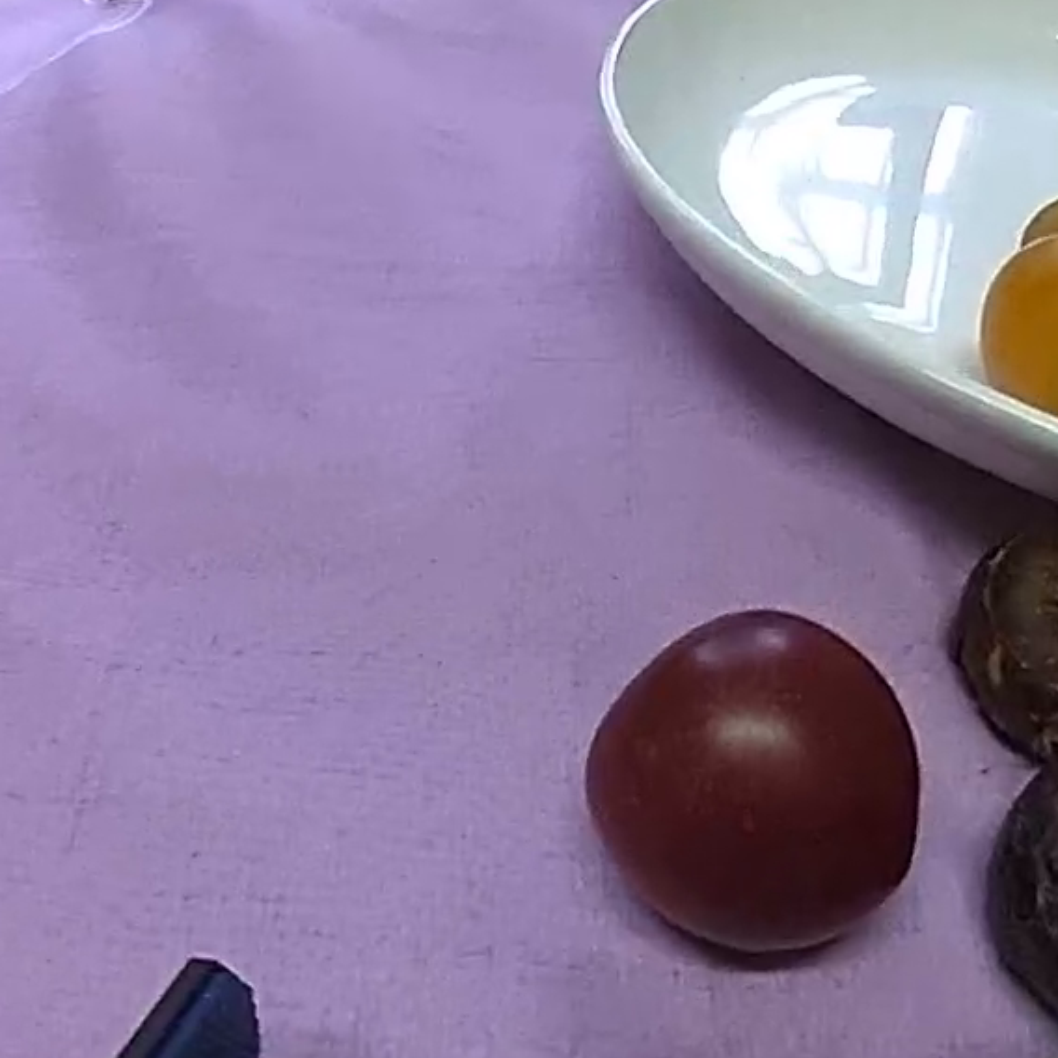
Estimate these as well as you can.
(1) Is the dark red tomato located at (749, 777) narrow enough to go between the gripper's fingers at their full opening of 8 cm?
A) No
B) Yes
Solution: B
(2) Tell me: right or left, which way does the dark red tomato located at (749, 777) have to move to be centred across the width of the photo?
A) left
B) right
Solution: A
